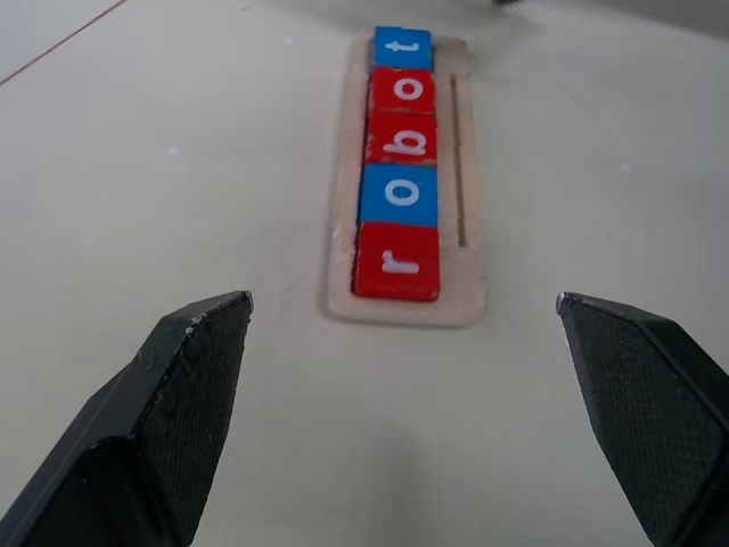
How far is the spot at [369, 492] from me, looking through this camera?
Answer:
5.3 inches or so.
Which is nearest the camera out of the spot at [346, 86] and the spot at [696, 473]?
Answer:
It's the spot at [696, 473].
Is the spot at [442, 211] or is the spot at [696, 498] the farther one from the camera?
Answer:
The spot at [442, 211], it's more distant.
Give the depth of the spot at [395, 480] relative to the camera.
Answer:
About 5.4 inches.
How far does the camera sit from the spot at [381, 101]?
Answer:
It's roughly 8.2 inches from the lens.
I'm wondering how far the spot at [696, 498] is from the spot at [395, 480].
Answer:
Around 3.6 inches, point to point.
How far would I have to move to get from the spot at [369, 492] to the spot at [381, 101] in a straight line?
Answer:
roughly 6.5 inches
